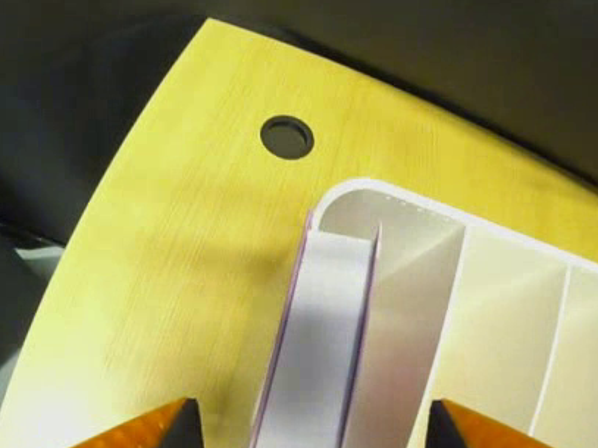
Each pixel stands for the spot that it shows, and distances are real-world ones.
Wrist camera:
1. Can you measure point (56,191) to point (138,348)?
0.424 metres
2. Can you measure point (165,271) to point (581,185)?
0.557 metres
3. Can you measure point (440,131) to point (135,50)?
0.362 metres
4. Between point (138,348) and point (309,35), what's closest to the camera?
Point (138,348)
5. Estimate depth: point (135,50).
0.446 metres
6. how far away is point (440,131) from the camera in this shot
0.533 metres
